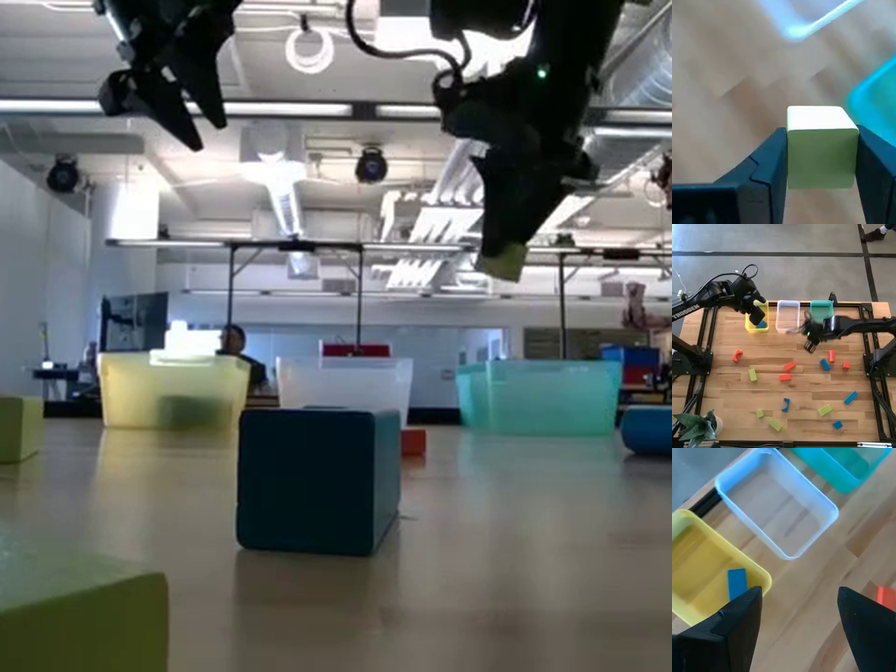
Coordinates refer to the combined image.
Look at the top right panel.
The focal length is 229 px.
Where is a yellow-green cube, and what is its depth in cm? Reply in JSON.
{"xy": [821, 145], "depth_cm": 8.9}
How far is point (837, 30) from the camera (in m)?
0.282
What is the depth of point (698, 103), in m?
0.245
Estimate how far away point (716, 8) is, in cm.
25.8
